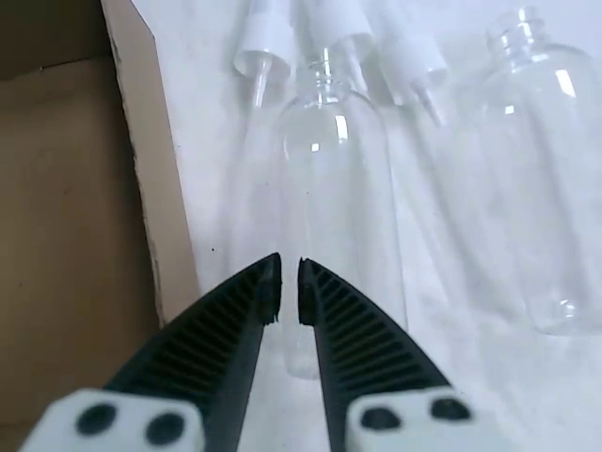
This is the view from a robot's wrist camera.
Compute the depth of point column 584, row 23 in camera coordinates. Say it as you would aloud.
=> Eighteen centimetres
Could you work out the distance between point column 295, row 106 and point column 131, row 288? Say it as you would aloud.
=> Ten centimetres
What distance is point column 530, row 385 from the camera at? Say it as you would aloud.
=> Sixteen centimetres
